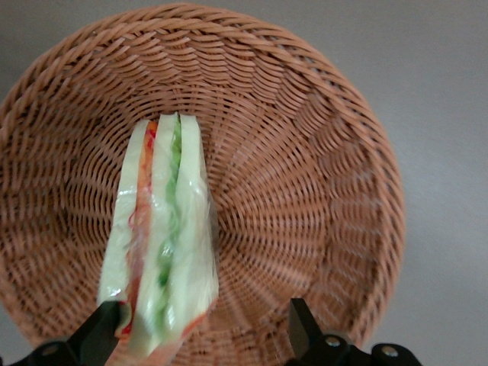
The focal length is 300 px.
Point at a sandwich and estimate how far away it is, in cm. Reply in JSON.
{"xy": [164, 237], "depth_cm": 15.3}
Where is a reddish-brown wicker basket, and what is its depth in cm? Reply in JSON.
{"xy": [305, 191], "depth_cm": 22.9}
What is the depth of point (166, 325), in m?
0.14
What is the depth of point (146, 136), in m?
0.17
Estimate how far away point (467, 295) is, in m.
0.26
